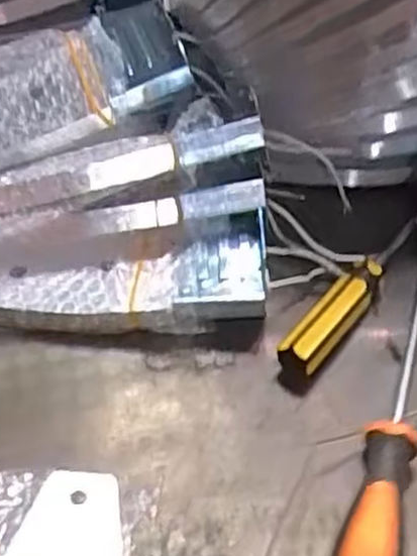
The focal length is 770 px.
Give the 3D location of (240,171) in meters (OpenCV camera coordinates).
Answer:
(0.016, -0.054, 0.390)

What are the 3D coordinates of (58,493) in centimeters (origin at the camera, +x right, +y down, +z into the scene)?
(-6.3, 9.0, 32.0)

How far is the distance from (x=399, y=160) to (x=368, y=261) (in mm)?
86

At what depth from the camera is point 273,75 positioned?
417mm

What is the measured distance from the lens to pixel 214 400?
0.373 m

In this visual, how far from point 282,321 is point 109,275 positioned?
9.7 centimetres

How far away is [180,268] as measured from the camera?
15.19 inches

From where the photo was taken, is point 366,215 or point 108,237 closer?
point 108,237

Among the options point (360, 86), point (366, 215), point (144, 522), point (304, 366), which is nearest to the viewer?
point (144, 522)

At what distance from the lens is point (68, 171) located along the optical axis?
378 millimetres

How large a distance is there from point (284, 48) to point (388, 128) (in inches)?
3.20

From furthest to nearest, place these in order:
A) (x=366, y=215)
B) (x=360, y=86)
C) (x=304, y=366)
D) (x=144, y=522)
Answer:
(x=366, y=215)
(x=360, y=86)
(x=304, y=366)
(x=144, y=522)

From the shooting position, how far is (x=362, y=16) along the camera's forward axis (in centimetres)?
38.5

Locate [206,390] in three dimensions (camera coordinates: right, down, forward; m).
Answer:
(-0.001, 0.055, 0.375)

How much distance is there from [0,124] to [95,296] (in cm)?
11.0

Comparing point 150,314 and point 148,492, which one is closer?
point 148,492

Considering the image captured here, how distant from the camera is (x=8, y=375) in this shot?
374mm

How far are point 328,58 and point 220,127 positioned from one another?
0.246ft

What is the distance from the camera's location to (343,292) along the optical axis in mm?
397

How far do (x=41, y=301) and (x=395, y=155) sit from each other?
22.5cm

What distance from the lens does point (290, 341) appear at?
37.3 cm

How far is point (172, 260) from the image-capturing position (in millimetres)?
391

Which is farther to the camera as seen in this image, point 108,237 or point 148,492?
point 108,237
